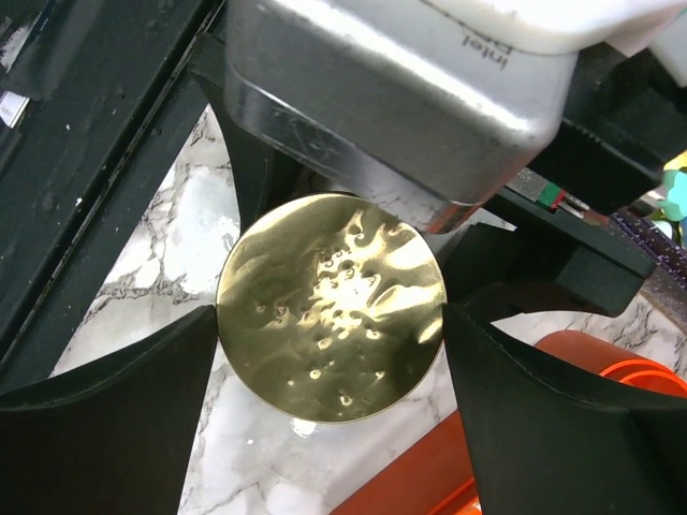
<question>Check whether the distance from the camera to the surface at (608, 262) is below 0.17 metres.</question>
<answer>yes</answer>
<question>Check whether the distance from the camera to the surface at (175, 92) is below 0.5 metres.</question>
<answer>yes</answer>
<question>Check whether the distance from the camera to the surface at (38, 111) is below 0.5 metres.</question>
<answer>yes</answer>
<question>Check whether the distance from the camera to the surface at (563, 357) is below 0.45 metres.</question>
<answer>yes</answer>
